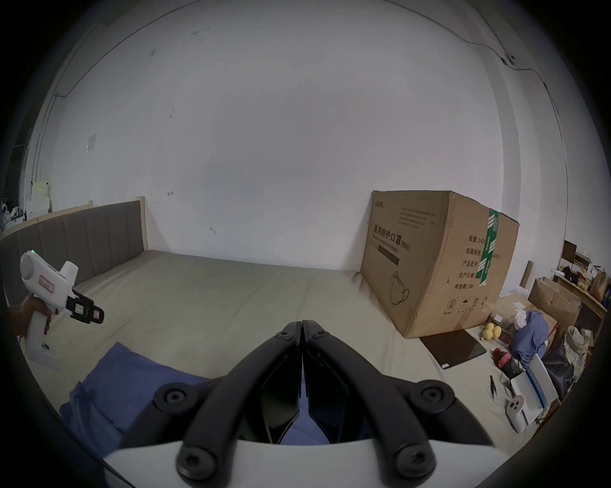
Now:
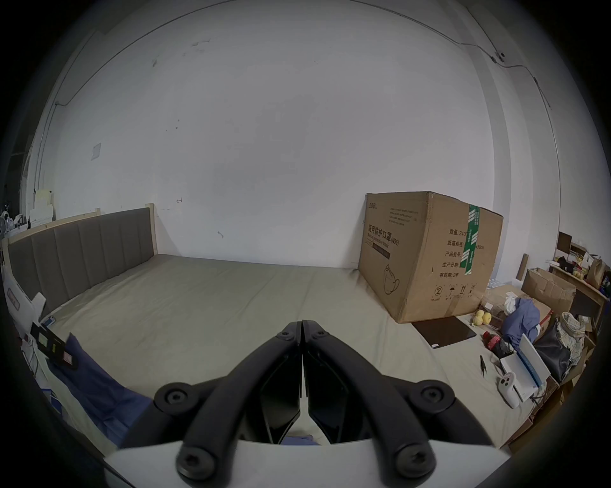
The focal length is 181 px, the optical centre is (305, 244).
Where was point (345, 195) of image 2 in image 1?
[349, 191]
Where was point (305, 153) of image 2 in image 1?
[307, 144]
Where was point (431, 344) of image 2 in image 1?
[440, 364]
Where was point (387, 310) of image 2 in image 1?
[393, 323]
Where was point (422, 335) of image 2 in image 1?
[431, 352]
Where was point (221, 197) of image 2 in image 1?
[214, 190]
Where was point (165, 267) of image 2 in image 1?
[153, 265]
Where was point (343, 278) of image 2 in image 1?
[344, 281]
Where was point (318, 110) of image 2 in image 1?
[323, 98]
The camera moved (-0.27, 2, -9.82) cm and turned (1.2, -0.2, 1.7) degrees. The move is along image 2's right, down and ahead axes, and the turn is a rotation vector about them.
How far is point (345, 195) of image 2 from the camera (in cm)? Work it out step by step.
Match in image 1: (349, 191)
Lens distortion: small
Corrected for the turn = (349, 191) rotated by (-1.2, 0.2, -1.7) degrees = (348, 194)
Parallax in x = 348 - 345 = 3 px, too small to triangulate
Depth by eye ~ 107.1 cm
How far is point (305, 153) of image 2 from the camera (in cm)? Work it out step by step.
Match in image 1: (307, 144)
Lens distortion: too large to triangulate
Depth by eye ~ 100.3 cm
